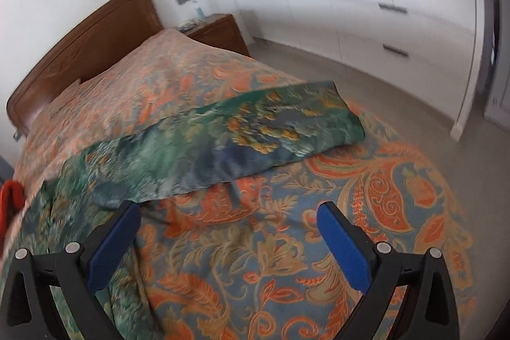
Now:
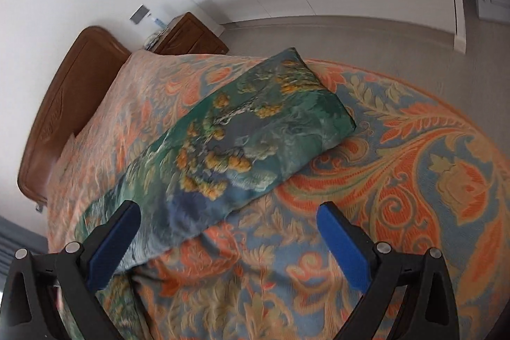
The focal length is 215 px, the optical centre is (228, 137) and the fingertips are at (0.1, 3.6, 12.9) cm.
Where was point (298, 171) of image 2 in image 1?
[326, 150]
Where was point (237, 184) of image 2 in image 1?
[286, 147]
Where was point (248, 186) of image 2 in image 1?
[293, 150]
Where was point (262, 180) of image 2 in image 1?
[303, 148]
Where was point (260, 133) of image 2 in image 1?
[307, 122]
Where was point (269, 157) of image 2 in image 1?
[312, 136]
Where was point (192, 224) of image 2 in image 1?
[237, 169]
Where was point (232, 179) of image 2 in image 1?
[284, 143]
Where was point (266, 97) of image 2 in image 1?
[310, 105]
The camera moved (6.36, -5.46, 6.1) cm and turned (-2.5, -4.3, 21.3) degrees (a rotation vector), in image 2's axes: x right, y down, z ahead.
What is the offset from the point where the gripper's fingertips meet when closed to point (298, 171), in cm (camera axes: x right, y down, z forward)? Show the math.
In image 1: (326, 150)
Lens distortion: small
Without the rotation = (326, 150) rotated by (2.5, 4.3, -21.3) degrees = (342, 100)
Disparity in y = 100 - 171 = -71 px
Pixels from centre = 100 - 137 = -37 px
Depth = (focal length * move down - pixels from centre * move ahead) / disparity = (215 * (-5.46) - (-37) * 6.1) / (-71) = (-1173.9 - (-225.7)) / (-71) = -948.2 / (-71) = 13.4 cm
Right of the camera ~ 4.5 cm
Down from the camera ~ 2.2 cm
Offset = (right, down, depth) - fingertips = (4.5, 2.2, 13.4) - (0.1, 3.6, 12.9) = (4.4, -1.4, 0.5) cm
If I closed now, would that point be between the fingertips? maybe
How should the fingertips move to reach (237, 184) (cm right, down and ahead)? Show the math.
In image 1: (286, 147)
Lens distortion: small
Without the rotation = (286, 147) rotated by (2.5, 4.3, -21.3) degrees = (301, 113)
Disparity in y = 113 - 184 = -71 px
Pixels from centre = 113 - 137 = -24 px
Depth = (focal length * move down - pixels from centre * move ahead) / disparity = (215 * (-5.46) - (-24) * 6.1) / (-71) = (-1173.9 - (-146.4)) / (-71) = -1027.5 / (-71) = 14.5 cm
Right of the camera = (x - centre x) * depth / focal length = (237 - 228) * 14.5 / 215 = 0.6 cm
Down from the camera = (y - centre y) * depth / focal length = (184 - 137) * 14.5 / 215 = 3.2 cm
Offset = (right, down, depth) - fingertips = (0.6, 3.2, 14.5) - (0.1, 3.6, 12.9) = (0.5, -0.4, 1.6) cm
If I closed now, would that point be between the fingertips? no
